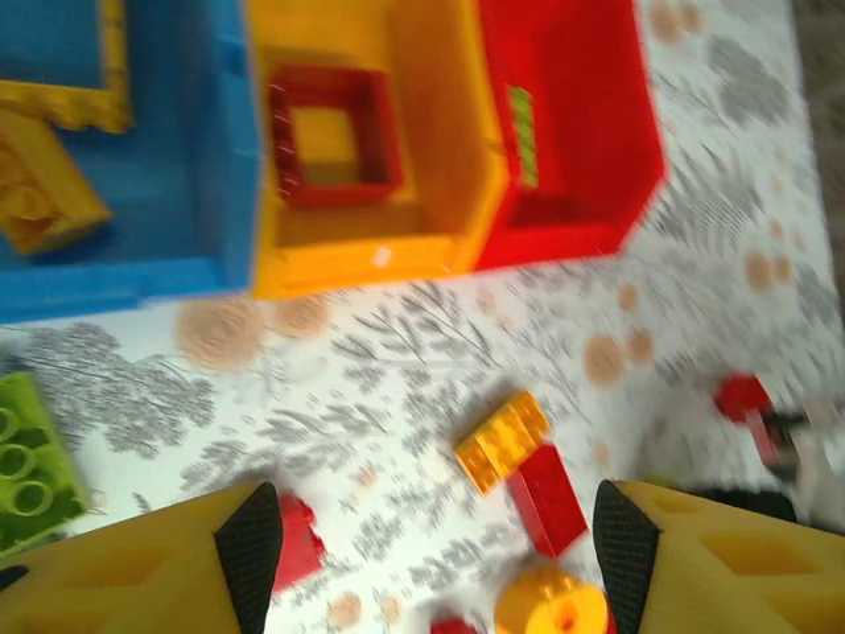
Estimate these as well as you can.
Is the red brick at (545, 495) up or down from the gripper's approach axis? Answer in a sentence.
To aim directly at the red brick at (545, 495), the end effector must shift, in its own frame, down.
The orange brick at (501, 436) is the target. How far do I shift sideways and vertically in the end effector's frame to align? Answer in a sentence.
To center the orange brick at (501, 436) on the tool axis, the gripper moves 41 millimetres to the right and 124 millimetres down.
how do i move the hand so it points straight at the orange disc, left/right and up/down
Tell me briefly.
Roughly 76 millimetres to the right and 211 millimetres down.
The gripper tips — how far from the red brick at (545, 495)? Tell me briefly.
242 millimetres, roughly.
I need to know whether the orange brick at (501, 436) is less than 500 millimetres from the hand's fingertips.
Yes.
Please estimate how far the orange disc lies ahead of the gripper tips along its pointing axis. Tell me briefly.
Roughly 125 millimetres ahead of the tips.
